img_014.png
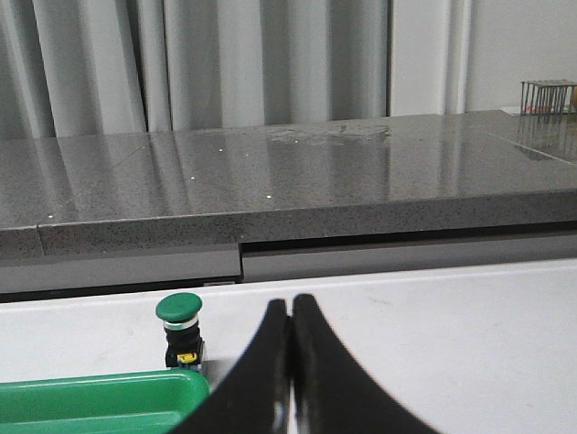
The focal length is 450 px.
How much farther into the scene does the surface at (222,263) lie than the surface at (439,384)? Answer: approx. 175 mm
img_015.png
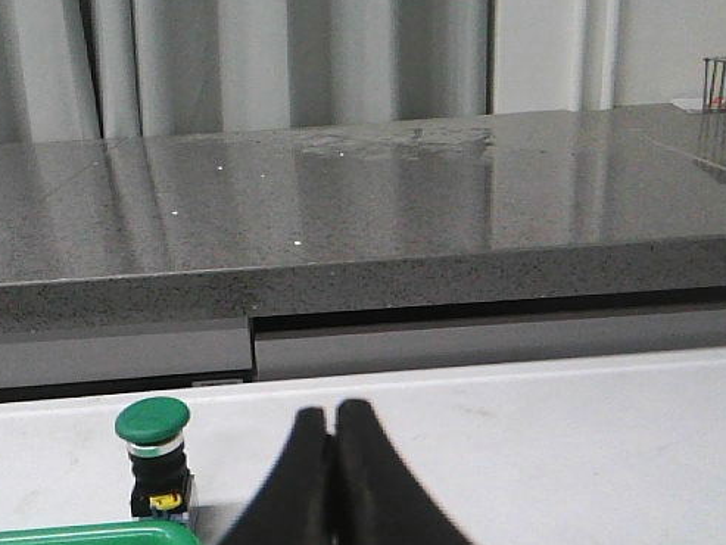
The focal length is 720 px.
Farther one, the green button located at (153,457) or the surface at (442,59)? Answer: the surface at (442,59)
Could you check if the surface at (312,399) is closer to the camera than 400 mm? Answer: nope
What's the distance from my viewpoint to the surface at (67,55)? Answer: approx. 1027 mm
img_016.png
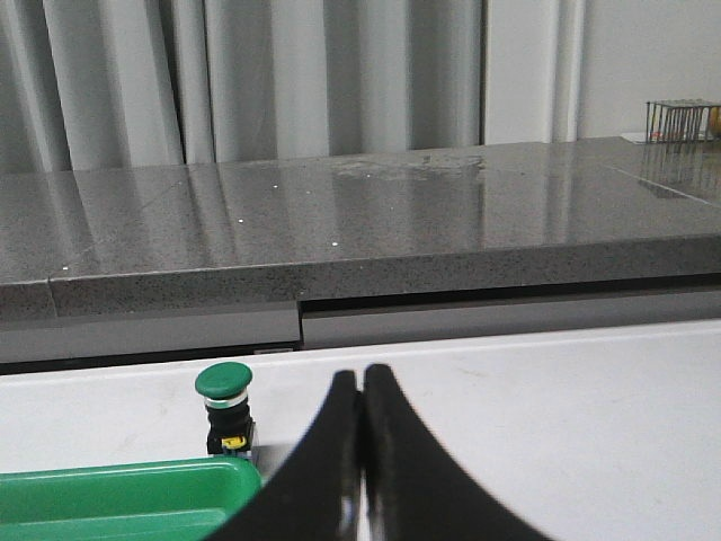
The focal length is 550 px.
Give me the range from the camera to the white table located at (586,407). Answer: approx. 453 mm
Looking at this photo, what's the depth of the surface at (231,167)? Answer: approx. 1041 mm
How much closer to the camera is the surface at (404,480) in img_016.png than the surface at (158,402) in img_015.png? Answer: 322 mm
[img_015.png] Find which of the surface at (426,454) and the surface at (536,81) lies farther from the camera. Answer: the surface at (536,81)
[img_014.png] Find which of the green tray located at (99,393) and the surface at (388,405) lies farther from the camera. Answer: the green tray located at (99,393)
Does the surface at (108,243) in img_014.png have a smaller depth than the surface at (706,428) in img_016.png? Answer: nope
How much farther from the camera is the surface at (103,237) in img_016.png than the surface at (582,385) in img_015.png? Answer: 99 mm
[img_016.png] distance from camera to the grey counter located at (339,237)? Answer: approx. 596 mm
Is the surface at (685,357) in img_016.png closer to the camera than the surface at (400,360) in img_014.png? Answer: nope
